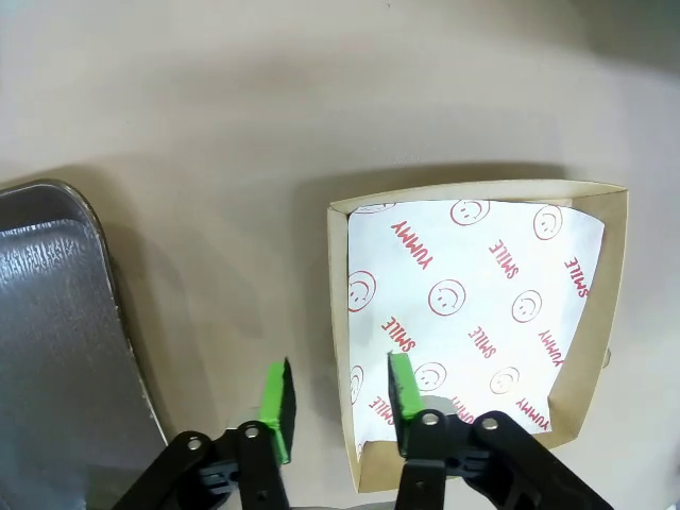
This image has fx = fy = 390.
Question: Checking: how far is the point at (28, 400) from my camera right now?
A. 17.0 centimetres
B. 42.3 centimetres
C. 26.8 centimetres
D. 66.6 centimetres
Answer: A

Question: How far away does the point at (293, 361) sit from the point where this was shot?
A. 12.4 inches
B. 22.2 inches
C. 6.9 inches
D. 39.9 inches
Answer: C

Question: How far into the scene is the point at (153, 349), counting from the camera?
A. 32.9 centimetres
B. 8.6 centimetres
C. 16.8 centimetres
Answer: C

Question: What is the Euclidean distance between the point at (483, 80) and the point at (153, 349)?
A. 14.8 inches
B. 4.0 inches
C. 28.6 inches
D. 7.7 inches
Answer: D

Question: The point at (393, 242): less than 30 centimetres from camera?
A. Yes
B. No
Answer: A

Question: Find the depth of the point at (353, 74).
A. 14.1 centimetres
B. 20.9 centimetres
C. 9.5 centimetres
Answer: A

